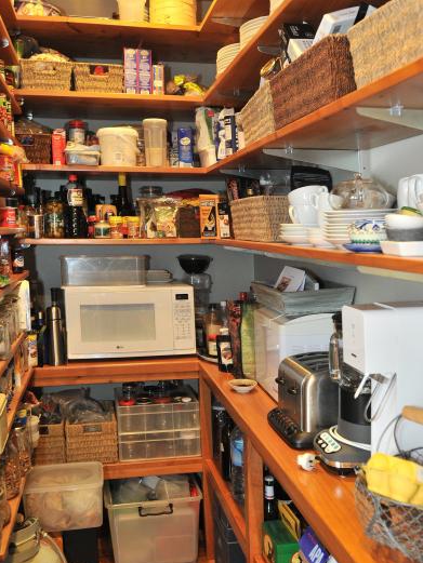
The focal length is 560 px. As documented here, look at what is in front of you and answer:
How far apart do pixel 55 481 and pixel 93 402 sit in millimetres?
491

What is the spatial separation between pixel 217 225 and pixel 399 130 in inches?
50.5

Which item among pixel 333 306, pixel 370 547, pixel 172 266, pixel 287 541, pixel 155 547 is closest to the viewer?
pixel 370 547

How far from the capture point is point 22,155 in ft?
8.02

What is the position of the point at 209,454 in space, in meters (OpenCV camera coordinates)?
(-0.01, 0.80, 2.59)

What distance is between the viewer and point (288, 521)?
1709mm

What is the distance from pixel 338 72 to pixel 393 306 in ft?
1.83

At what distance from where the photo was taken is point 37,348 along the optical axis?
2.58 m

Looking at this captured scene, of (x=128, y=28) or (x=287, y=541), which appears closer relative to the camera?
(x=287, y=541)

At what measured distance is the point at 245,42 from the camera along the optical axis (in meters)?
2.04

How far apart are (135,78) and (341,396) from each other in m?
1.87

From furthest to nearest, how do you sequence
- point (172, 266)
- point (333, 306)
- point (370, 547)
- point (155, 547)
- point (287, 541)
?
point (172, 266) > point (155, 547) > point (333, 306) > point (287, 541) > point (370, 547)

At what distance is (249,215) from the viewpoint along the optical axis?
2053 millimetres

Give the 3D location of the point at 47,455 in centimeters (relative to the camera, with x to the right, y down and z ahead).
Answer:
(-73, 78, 250)

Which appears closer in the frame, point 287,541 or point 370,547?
point 370,547

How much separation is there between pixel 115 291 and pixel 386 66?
1.77 meters

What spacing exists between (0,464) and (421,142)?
159cm

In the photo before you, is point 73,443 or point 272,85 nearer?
point 272,85

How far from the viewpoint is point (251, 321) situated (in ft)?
7.40

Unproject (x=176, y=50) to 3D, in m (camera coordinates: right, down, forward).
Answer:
(-0.18, -1.18, 2.83)

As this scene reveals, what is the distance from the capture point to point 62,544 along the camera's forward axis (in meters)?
2.25

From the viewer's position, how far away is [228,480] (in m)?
2.31

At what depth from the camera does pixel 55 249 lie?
2.95m
